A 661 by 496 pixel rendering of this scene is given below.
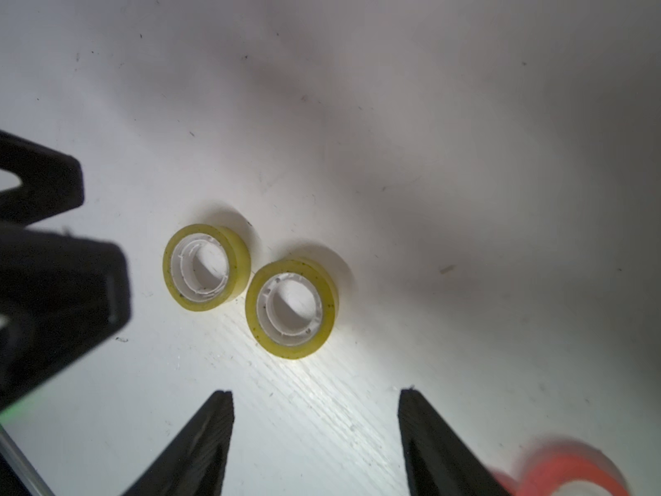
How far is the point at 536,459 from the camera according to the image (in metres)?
0.15

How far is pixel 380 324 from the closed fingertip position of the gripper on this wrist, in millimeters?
66

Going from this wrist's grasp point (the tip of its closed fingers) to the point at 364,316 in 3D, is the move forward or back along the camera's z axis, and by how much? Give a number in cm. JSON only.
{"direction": "forward", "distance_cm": 5.7}

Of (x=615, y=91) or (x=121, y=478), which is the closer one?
(x=615, y=91)

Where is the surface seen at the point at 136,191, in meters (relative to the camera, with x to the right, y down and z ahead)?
(-0.119, -0.032, 0.162)

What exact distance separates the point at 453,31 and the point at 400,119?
4.6 centimetres

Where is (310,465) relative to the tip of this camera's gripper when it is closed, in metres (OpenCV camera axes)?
(-0.005, 0.064, 0.062)

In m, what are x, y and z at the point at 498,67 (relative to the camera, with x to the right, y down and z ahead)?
(0.081, -0.082, 0.141)

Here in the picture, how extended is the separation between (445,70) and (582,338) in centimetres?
13.8

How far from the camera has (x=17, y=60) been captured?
0.549ft

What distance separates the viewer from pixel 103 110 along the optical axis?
0.533 ft

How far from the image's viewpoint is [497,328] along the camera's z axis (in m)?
0.15

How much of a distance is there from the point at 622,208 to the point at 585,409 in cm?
9.0

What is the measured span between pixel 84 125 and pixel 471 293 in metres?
0.25

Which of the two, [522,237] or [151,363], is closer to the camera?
[522,237]

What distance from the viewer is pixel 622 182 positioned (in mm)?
139

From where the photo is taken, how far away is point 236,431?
16.1 centimetres

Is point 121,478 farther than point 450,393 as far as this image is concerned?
Yes

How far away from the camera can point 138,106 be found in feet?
0.53

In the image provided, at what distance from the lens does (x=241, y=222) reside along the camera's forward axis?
157 millimetres

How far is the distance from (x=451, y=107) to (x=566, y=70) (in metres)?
0.05

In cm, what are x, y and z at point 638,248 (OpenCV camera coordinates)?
(14.1, 0.0, 13.9)

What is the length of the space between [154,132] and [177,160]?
0.87 inches

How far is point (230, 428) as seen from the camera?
9.3 centimetres

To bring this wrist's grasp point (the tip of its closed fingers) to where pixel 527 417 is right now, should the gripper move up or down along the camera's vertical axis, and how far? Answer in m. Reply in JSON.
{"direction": "down", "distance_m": 0.028}
